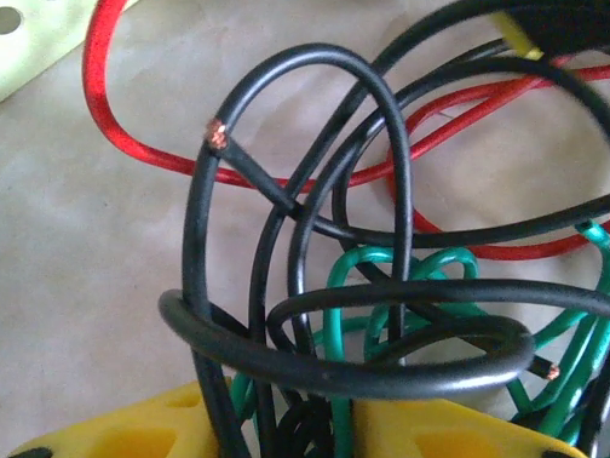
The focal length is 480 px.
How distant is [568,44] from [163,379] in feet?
0.340

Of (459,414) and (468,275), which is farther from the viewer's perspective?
(468,275)

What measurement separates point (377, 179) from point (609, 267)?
0.053m

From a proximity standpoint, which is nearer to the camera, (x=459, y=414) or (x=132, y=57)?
(x=459, y=414)

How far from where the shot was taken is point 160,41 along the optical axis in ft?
0.436

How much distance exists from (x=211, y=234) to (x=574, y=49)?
83mm

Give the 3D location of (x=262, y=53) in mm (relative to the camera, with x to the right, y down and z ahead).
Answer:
(-12, -48, 129)

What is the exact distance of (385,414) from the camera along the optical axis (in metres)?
0.075

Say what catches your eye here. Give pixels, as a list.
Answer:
- red wire (103, 91)

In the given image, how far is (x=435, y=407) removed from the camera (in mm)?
78

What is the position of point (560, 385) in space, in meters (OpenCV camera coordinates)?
(0.050, 0.031, 0.094)

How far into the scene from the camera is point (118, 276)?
4.60 inches

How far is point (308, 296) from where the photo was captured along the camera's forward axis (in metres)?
0.077

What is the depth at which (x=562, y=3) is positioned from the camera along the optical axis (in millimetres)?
68

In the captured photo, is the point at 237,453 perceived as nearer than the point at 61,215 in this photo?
Yes

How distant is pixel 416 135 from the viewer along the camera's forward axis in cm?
11.9

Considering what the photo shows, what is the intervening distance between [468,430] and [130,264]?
0.279 feet

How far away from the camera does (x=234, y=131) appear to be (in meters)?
0.124
